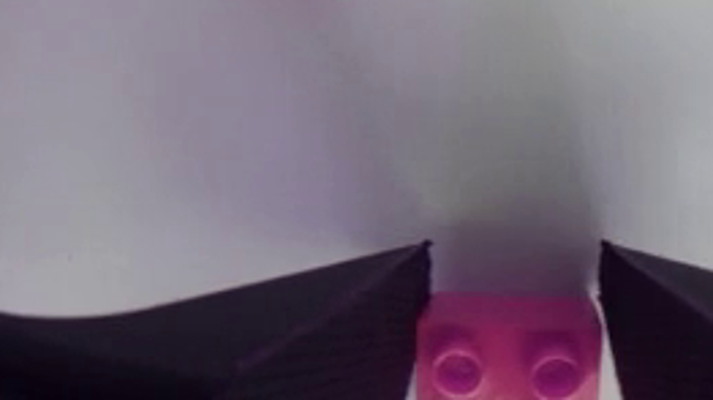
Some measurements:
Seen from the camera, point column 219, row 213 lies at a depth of 14.3 cm.
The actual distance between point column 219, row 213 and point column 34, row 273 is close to 7.8 cm.
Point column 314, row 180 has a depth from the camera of 13.3 cm.
